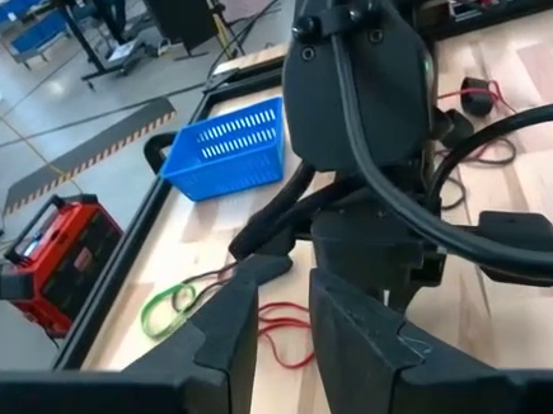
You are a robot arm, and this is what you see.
| camera-nearest of the surface at <285, 311> and the surface at <510, 334> | the surface at <510, 334> |
| which farther the surface at <88, 327> vs the surface at <17, 184> | the surface at <17, 184> |
| farther target (the surface at <88, 338>, the surface at <122, 111>) | the surface at <122, 111> |
| distance the surface at <88, 327> to the surface at <122, 111> | 338.8 cm |
| the surface at <502, 99> depth value | 45.5 cm |
